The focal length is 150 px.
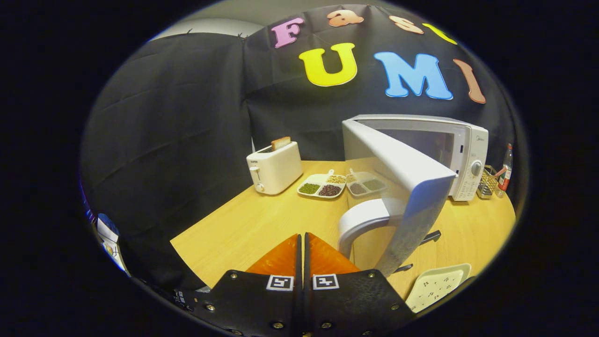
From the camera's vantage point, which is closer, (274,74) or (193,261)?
(193,261)

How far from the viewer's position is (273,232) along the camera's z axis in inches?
13.94

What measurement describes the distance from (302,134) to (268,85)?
1.325ft

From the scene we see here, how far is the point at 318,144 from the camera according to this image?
0.788 m

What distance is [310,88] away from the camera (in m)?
0.666

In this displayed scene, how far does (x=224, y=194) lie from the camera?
0.807 meters

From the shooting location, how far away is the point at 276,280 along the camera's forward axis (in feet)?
0.205

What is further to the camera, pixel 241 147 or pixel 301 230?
pixel 241 147

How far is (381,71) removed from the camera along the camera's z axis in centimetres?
47.5

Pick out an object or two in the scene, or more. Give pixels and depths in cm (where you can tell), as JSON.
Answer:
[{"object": "white microwave", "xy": [467, 154]}, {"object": "bottle", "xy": [507, 173]}, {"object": "wooden table", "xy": [244, 229], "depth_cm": 38.3}, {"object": "wire basket", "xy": [488, 182]}, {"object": "pale dotted plate", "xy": [437, 286]}, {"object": "white toaster", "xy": [274, 168], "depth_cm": 48.6}]

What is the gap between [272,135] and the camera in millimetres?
879

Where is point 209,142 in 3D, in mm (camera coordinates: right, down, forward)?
(-504, -199, 692)

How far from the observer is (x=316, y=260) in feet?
0.304

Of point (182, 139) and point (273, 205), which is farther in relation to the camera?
point (182, 139)

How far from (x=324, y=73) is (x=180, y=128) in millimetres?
774

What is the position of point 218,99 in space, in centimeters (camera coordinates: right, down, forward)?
(-48.2, -48.3, 66.2)

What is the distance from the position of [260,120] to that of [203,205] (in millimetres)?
665

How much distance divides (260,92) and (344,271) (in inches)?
38.78
